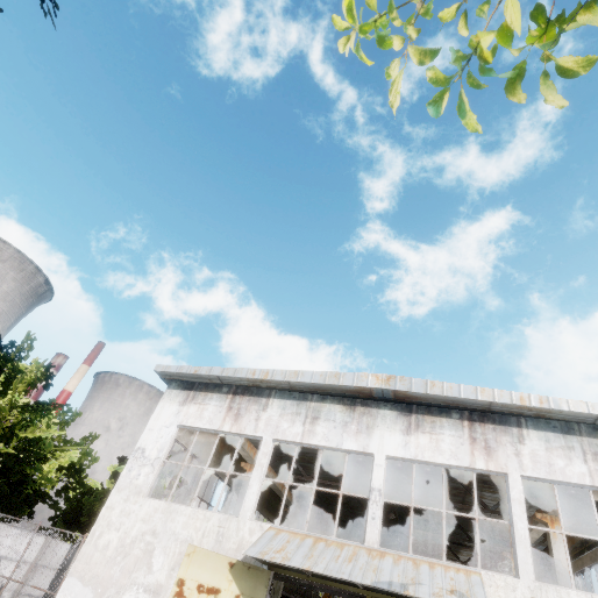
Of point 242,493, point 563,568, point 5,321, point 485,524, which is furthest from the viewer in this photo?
point 5,321

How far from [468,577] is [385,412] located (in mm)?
5111

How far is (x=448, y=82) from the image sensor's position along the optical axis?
6.68 feet

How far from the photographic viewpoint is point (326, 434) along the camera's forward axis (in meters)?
13.5

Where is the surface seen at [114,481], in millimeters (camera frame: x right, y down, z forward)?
(-10313, 10298, 22274)

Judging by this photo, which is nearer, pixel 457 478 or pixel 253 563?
pixel 253 563

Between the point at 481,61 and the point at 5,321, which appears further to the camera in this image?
the point at 5,321

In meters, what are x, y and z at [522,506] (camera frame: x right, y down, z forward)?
(6.56, 6.02, 10.57)

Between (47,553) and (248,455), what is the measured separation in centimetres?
905

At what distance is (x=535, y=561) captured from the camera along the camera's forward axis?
25.3 metres

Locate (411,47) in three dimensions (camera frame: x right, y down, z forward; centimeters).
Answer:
(65, -145, 205)

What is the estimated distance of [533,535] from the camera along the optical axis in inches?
635

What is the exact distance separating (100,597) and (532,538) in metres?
17.2

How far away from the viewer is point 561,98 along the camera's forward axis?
1.81m

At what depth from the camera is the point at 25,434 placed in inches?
703

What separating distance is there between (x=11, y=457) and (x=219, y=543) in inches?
434

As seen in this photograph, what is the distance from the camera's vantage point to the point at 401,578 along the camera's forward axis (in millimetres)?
9380

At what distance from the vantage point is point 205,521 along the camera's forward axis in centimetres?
1258

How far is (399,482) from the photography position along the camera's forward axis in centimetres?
2091

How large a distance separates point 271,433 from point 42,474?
38.1ft

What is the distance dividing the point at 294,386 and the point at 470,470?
6.75 m

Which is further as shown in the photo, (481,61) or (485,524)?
(485,524)

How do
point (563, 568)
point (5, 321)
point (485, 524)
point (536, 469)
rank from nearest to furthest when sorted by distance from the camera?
point (536, 469), point (563, 568), point (485, 524), point (5, 321)
